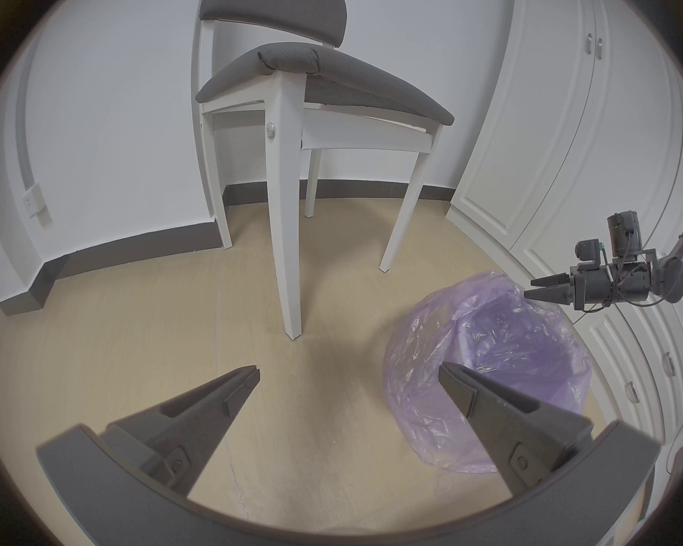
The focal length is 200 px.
[INFO] estimated 3D distance, the point at <311, 325> to the point at <211, 422> (metres): 0.38
[INFO] the point at <367, 401> depth (from camera) (metres): 0.32
[INFO] est. distance the point at <367, 401> to the point at <260, 184> (metres): 0.81
[INFO] the point at <358, 213> to the point at <326, 159> straight line (metres): 0.27
[INFO] measured depth of the point at <311, 325> (metres): 0.42
[INFO] the point at <358, 213> depth (from camera) (metres): 0.82
[INFO] estimated depth of the point at <260, 184> (metres): 0.72
[INFO] closer: the point at <211, 422> or the point at <235, 363>: point at <211, 422>
